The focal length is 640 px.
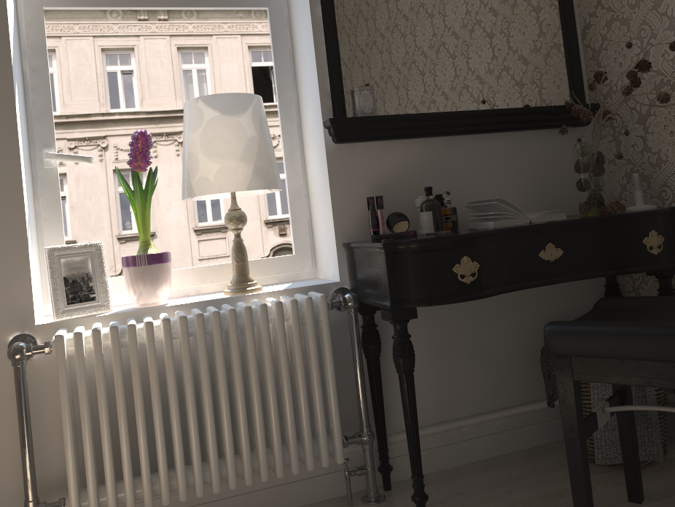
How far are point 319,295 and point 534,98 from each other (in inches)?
46.0

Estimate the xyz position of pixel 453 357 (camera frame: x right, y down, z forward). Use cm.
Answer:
(41, 37, 234)

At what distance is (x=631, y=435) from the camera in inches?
75.5

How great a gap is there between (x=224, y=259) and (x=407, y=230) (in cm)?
66

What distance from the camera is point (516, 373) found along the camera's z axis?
95.6 inches

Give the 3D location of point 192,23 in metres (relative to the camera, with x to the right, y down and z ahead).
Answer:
(-0.53, -0.84, 2.27)

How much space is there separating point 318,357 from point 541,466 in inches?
33.8

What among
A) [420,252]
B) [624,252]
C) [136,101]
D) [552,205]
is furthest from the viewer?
[552,205]

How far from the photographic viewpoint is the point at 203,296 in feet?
7.21

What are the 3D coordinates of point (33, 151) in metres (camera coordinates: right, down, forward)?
(-1.02, -0.34, 2.12)

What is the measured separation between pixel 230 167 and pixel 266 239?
438mm

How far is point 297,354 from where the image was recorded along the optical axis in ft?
6.52

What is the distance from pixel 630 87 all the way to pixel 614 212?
43 cm

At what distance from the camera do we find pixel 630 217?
207 cm

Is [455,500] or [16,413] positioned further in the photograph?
[455,500]

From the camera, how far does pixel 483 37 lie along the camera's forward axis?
2367mm

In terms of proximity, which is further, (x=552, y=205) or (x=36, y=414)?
(x=552, y=205)

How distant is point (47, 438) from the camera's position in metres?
1.91

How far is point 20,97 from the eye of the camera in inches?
77.6

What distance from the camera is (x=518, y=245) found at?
6.51 ft

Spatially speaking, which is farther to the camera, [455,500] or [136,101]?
[136,101]

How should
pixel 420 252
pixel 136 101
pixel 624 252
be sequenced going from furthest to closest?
1. pixel 136 101
2. pixel 624 252
3. pixel 420 252

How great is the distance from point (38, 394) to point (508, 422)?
1.58 meters
